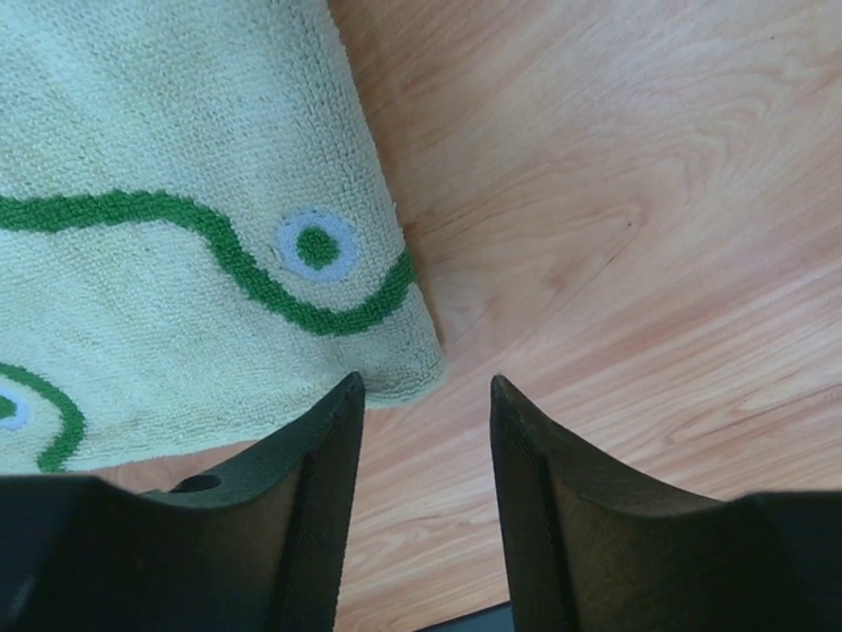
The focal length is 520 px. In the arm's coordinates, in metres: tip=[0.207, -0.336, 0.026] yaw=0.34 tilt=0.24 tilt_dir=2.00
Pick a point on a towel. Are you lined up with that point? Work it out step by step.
Towel: pixel (205, 263)
Where the gripper would land: (426, 377)
Error right in the image: about -0.054 m
Error up in the image: about 0.041 m
Image right, in the arm's axes = (cos(yaw), sin(yaw)) = (cos(0.34), sin(0.34)) = (0.943, 0.333)
Image up, in the arm's axes = (-sin(yaw), cos(yaw)) = (-0.333, 0.943)
Move = error right * image right + error up * image up = -0.054 * (0.943, 0.333) + 0.041 * (-0.333, 0.943) = (-0.065, 0.021) m
Goal = tip + move = (0.207, -0.336) + (-0.065, 0.021) = (0.142, -0.315) m
Length of the move = sqrt((-0.065)^2 + 0.021^2) = 0.068 m
Lined up (within 0.02 m)? 0.068 >= 0.02, so no
